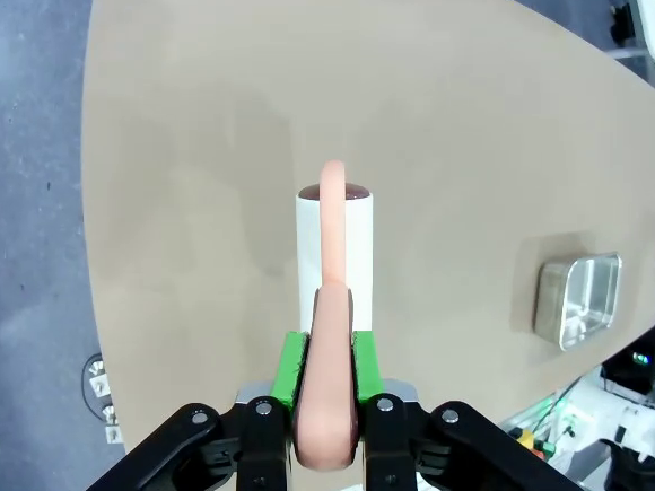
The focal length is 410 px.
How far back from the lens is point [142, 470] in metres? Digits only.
0.083
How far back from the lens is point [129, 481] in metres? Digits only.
0.078
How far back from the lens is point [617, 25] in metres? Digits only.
2.150
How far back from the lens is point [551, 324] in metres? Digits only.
0.489
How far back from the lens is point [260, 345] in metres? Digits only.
0.349
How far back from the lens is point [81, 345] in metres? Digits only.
1.016
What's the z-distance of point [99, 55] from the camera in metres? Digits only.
0.260
